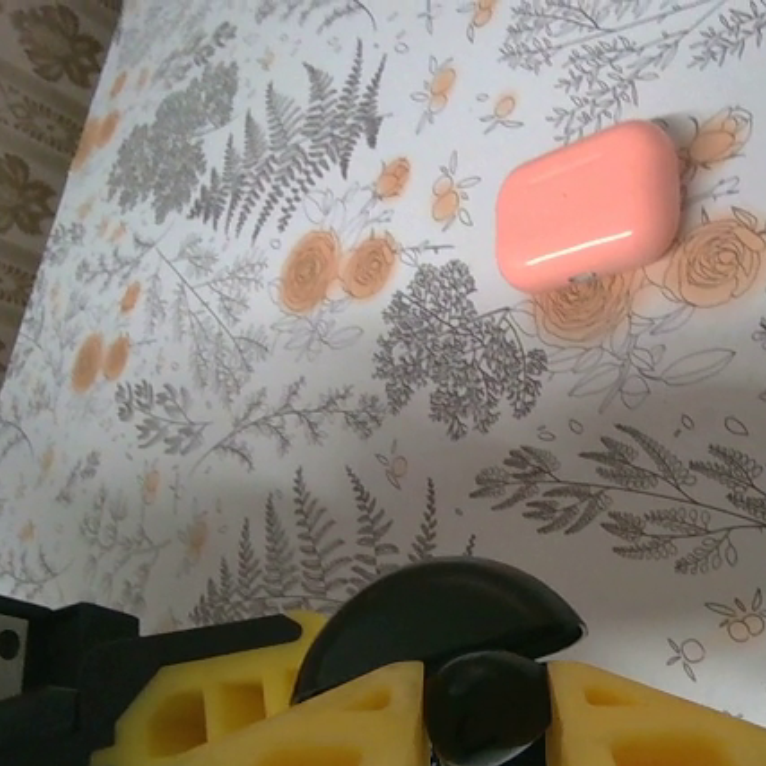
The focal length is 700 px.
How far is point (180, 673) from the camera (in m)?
0.125
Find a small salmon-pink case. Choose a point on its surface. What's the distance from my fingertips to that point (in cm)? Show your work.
Where the fingertips would meet: pixel (487, 696), depth ≈ 9.3 cm
Small salmon-pink case: pixel (587, 210), depth ≈ 20.2 cm
Ahead = object depth − fingertip depth = 20.2 − 9.3 = 10.9 cm
Right of the fingertips ≈ 3.0 cm
Down from the fingertips ≈ -9.9 cm
Total distance = √(ahead² + right² + down²) = √(10.9² + 3.0² + (-9.9)²) = 15.0 cm
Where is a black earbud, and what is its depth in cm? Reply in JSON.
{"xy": [487, 709], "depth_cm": 8.2}
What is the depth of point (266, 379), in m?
0.316
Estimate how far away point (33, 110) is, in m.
0.594
